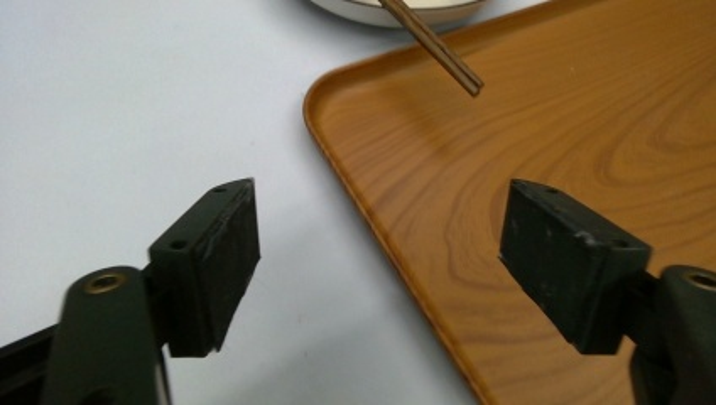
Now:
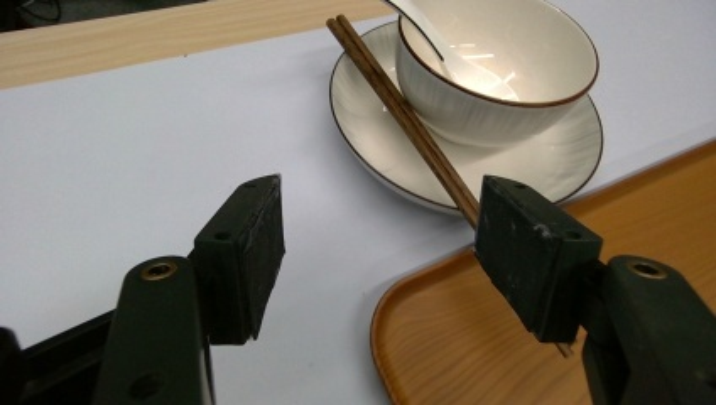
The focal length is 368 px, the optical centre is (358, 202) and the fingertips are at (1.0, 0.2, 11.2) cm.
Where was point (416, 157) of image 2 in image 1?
out of view
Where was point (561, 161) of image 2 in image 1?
out of view
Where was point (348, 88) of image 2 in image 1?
out of view
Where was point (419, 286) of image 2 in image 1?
[350, 82]
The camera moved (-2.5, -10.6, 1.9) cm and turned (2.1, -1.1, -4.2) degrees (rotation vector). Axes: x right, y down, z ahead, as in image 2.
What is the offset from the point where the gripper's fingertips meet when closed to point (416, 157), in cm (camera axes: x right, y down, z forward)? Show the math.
Same point in image 1: out of view, so can't triangulate
Depth by eye ≈ 23.9 cm
Right of the camera = (x − centre x) × depth / focal length = (416 − 358) × 23.9 / 368 = 3.8 cm
Down from the camera = (y − centre y) × depth / focal length = (157 − 202) × 23.9 / 368 = -2.9 cm
From the fingertips = (right, down, depth) − fingertips = (3.8, -2.9, 23.9) − (1.0, 0.2, 11.2) = (2.8, -3.1, 12.7) cm
Between the fingers? no
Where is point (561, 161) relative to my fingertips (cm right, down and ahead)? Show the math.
Same point in image 1: out of view, so can't triangulate
Depth by eye ≈ 23.8 cm
Right of the camera ≈ 13.3 cm
Down from the camera ≈ -2.7 cm
From the fingertips = (right, down, depth) − fingertips = (13.3, -2.7, 23.8) − (1.0, 0.2, 11.2) = (12.3, -2.9, 12.6) cm
Between the fingers? no
